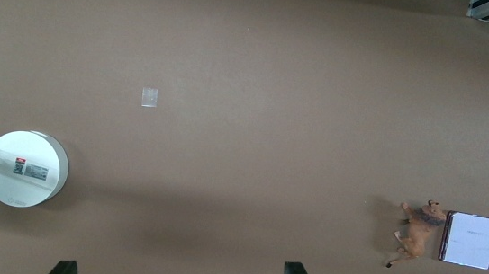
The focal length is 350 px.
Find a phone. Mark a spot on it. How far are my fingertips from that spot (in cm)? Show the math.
Where the fingertips would meet: pixel (181, 269), depth ≈ 16.4 cm
Phone: pixel (468, 238), depth ≈ 57.8 cm
Ahead = object depth - fingertip depth = 57.8 - 16.4 = 41.4 cm
Right of the fingertips ≈ 45.3 cm
Down from the fingertips ≈ 10.7 cm
Straight-line distance = sqrt(ahead^2 + right^2 + down^2) = sqrt(41.4^2 + 45.3^2 + 10.7^2) = 62.3 cm
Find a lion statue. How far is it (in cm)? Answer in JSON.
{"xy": [420, 233], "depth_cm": 53.5}
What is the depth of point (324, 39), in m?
0.570
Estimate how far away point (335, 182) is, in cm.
57.8
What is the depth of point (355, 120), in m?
0.575
